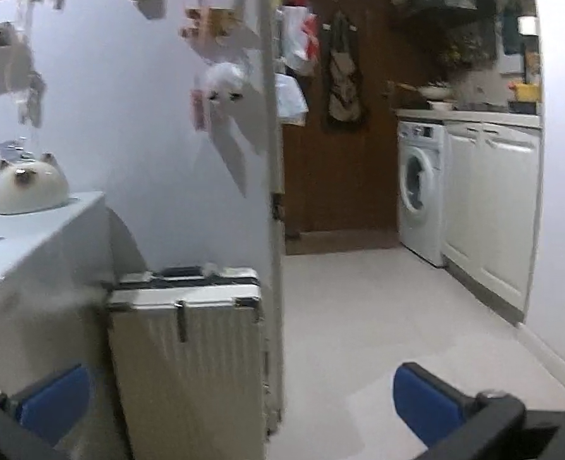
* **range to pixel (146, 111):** 1088 mm
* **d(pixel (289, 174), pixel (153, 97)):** 2223 mm
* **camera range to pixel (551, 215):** 1571 mm
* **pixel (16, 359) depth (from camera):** 527 mm
